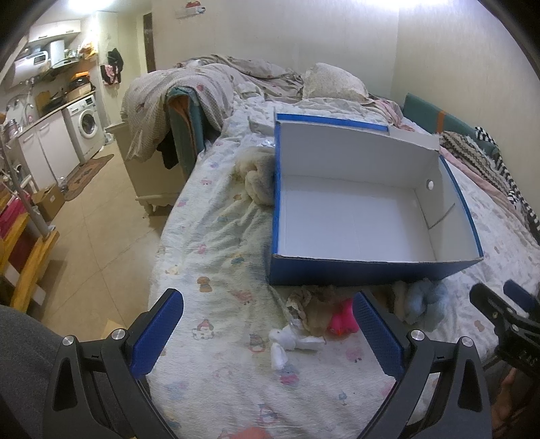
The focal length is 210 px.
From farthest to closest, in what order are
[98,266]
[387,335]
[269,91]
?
[269,91] > [98,266] > [387,335]

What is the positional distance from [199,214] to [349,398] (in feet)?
1.24

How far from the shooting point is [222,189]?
1.371 feet

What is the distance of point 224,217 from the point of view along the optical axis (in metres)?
0.38

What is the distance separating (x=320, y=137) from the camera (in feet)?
1.05

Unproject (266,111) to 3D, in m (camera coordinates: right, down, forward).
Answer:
(-0.008, -0.570, 0.890)

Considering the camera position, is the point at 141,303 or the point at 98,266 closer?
the point at 141,303

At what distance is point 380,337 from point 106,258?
49.07 inches

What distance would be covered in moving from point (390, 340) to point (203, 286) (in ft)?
0.87

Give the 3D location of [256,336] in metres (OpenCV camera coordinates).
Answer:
(-0.014, 0.135, 0.239)

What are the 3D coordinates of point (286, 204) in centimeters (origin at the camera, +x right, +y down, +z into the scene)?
(3.3, -4.5, 37.5)

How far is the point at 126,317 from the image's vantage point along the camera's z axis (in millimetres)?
690

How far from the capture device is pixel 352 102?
95.1 centimetres

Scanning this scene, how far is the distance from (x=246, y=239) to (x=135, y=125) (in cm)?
64.2

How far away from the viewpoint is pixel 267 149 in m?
0.43

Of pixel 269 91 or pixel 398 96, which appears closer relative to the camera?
pixel 269 91

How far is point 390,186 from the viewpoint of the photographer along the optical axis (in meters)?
0.40

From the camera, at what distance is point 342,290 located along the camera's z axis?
0.944ft

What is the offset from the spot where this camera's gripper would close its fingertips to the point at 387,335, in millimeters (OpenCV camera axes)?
(50, 9, -62)

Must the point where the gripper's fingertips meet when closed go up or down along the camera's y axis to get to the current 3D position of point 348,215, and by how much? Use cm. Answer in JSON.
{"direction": "up", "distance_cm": 6.1}

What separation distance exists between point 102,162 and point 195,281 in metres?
2.40

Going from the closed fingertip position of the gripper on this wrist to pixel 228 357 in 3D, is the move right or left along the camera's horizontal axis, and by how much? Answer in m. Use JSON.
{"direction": "left", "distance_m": 0.047}

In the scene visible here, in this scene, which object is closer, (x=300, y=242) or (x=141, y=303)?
(x=300, y=242)

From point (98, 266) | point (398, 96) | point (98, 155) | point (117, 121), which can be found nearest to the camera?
point (117, 121)

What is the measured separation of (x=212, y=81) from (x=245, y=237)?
21.58 inches

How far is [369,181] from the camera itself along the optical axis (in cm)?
39.9

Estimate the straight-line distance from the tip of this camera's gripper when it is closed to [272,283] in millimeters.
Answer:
165
